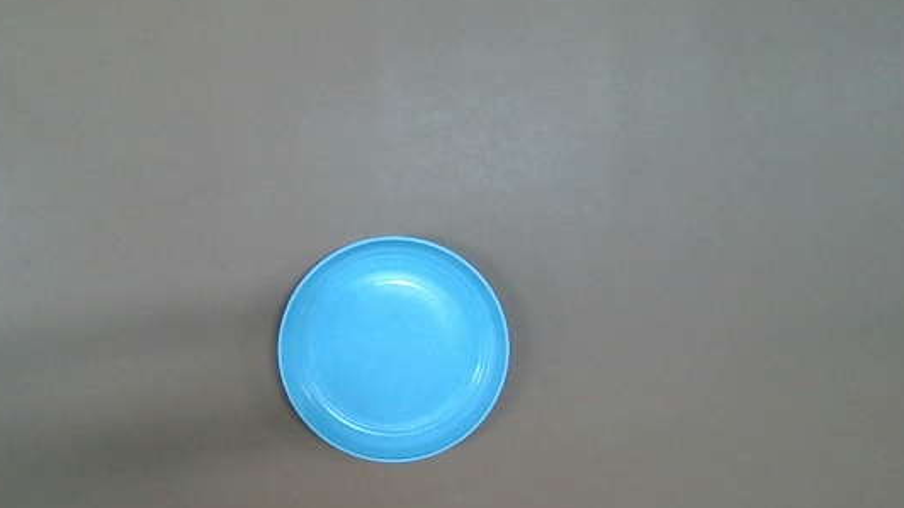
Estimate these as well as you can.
**Question:** the blue plate, width
Measure in millimetres.
**Answer:** 197 mm.

**Question:** Depth of the blue plate from the viewer (millimetres)?
**Answer:** 580 mm.

